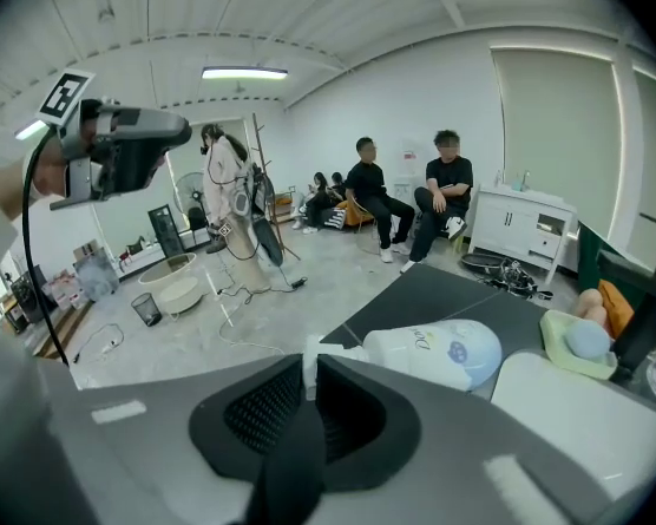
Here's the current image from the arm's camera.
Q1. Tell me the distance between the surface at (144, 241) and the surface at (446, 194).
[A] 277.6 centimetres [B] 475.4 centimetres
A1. B

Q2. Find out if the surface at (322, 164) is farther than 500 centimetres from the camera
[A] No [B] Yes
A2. A

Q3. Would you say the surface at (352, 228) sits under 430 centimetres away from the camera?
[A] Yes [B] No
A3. A

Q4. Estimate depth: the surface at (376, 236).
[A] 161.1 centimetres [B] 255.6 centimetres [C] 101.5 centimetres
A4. B

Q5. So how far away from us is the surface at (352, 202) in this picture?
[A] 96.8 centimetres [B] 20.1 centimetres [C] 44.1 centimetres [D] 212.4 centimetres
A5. D

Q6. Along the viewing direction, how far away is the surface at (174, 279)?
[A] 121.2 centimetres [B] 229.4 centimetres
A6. A

